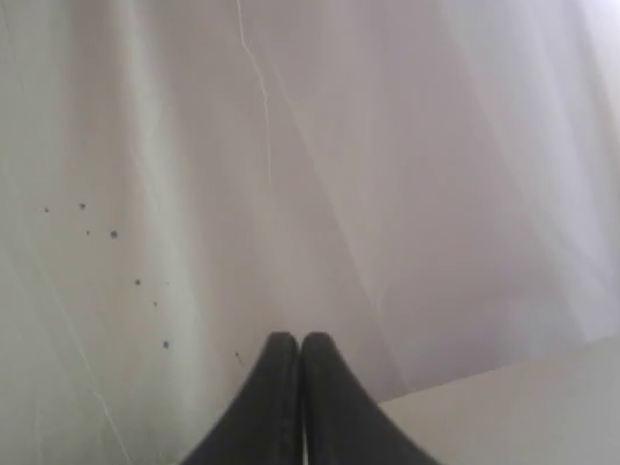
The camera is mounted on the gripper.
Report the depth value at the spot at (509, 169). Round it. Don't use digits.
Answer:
Eighty centimetres
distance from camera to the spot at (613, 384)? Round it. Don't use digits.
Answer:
Sixty-two centimetres
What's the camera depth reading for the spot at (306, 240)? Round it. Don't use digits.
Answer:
Eighty-three centimetres
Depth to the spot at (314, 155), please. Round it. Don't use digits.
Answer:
Eighty-two centimetres
